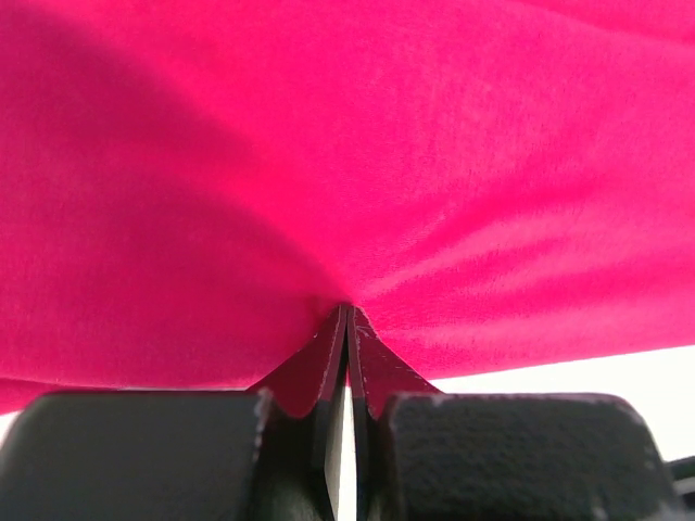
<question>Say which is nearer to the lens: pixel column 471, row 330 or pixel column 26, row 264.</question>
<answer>pixel column 26, row 264</answer>
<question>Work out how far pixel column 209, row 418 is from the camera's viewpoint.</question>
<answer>approx. 3.2 cm</answer>
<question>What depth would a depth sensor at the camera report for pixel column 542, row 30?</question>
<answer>approx. 13.0 cm</answer>
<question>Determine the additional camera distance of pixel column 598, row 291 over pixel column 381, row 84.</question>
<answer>approx. 3.6 cm</answer>
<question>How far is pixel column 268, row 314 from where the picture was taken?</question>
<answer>approx. 13.6 cm</answer>
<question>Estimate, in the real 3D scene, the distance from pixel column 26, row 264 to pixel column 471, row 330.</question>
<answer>approx. 14.1 cm</answer>
